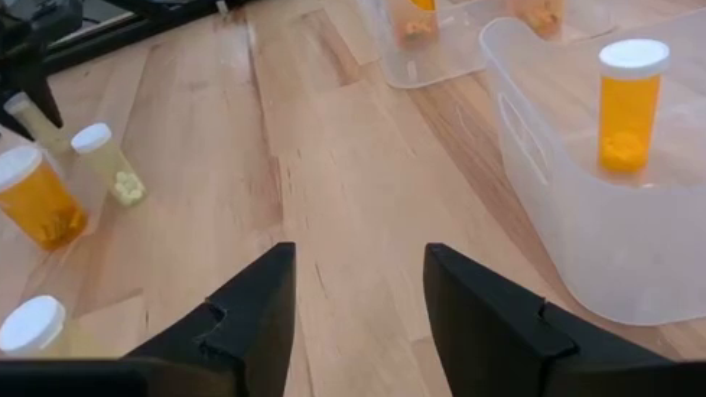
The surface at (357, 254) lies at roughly twenty-six centimetres from the camera.
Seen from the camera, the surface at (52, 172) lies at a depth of thirty-two centimetres.
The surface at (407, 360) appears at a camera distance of twenty-one centimetres.
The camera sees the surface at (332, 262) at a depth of twenty-six centimetres.
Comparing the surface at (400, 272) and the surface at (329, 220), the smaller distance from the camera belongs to the surface at (400, 272).
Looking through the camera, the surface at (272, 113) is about thirty-nine centimetres away.
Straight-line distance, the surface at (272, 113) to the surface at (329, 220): fifteen centimetres.
